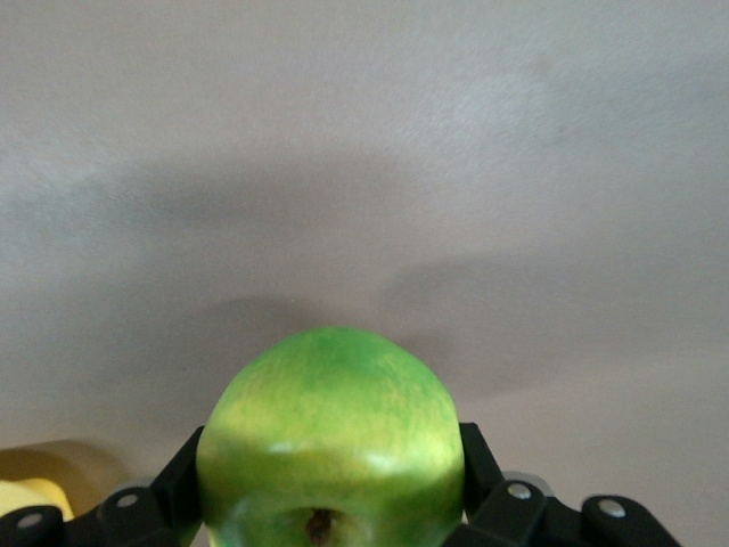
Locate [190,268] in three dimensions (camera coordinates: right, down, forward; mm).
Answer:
(-88, -3, 219)

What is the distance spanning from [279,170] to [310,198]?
0.064 feet

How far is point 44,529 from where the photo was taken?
3.75 inches

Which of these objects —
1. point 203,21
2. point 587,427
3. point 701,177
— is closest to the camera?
point 203,21

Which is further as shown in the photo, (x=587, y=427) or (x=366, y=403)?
(x=587, y=427)

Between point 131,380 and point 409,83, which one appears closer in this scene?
point 409,83

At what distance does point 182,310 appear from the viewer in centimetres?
22.5

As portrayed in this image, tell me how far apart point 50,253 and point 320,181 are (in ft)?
0.45

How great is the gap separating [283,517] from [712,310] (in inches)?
9.59

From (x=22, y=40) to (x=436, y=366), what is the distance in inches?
9.63

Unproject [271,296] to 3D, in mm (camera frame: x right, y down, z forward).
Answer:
(-49, 11, 224)

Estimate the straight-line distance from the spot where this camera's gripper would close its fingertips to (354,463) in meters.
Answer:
0.06

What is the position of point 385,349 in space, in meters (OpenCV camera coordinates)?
(0.006, 0.022, 0.134)

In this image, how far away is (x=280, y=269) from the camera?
0.22 m

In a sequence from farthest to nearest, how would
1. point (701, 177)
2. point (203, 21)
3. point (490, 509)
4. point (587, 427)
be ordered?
point (587, 427)
point (701, 177)
point (203, 21)
point (490, 509)

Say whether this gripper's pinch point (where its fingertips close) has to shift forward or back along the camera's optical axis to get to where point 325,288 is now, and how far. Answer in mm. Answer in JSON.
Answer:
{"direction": "forward", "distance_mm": 61}

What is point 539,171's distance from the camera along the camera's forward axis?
0.21m

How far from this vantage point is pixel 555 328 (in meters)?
0.23

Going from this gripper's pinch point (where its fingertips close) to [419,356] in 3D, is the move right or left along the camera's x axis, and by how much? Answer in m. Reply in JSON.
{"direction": "right", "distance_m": 0.039}

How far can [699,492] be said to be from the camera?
0.875ft

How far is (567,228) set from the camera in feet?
0.72

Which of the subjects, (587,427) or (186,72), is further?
(587,427)

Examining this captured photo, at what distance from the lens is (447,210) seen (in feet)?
0.71

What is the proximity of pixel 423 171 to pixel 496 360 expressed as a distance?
4.28 inches

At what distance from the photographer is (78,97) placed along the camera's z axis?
0.20 m

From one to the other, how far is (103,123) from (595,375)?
28.0 cm

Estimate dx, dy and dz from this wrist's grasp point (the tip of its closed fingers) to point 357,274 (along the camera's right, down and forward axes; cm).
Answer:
(0.6, -6.0, 5.9)
